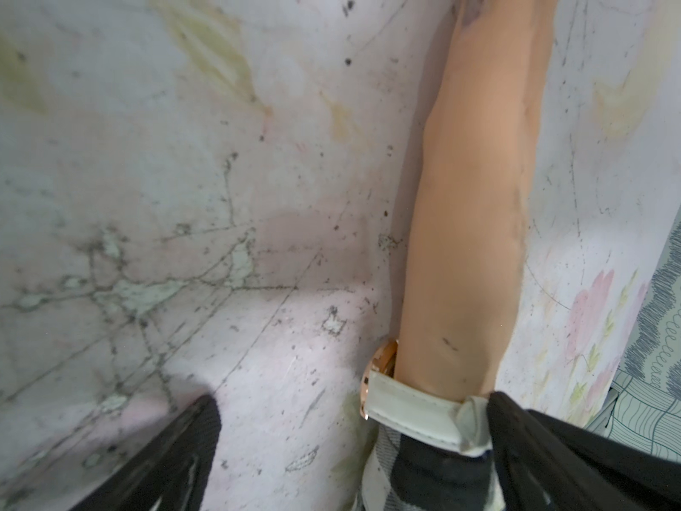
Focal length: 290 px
[request] I need the actual distance from point <96, 322> to point <373, 327>, not the on-screen one. Tell me briefly.
[reply] The distance separating point <96, 322> and point <373, 327> is roughly 3.6 inches.
[request] Tell me the distance from the viewpoint to point <356, 99>. Tell me briefly.
[reply] Point <356, 99> sits 3.6 inches from the camera.
[request] Say the depth of point <67, 347>. Use a full sentence.
[reply] In this image, the depth of point <67, 347> is roughly 2.9 inches.
[request] Point <373, 327> or point <493, 95>, which one's closer? Use a full sentence.
[reply] Looking at point <493, 95> and point <373, 327>, the camera sits closer to point <493, 95>.
[request] Point <136, 191> — depth? Use a full sentence.
[reply] The estimated depth of point <136, 191> from the camera is 2.8 inches.
[request] Point <15, 487> is how far from the camera? Tell me briefly.
[reply] The depth of point <15, 487> is 3.0 inches.
[request] Quick one: depth of point <96, 322>? Tell me briefly.
[reply] The camera depth at point <96, 322> is 2.9 inches.
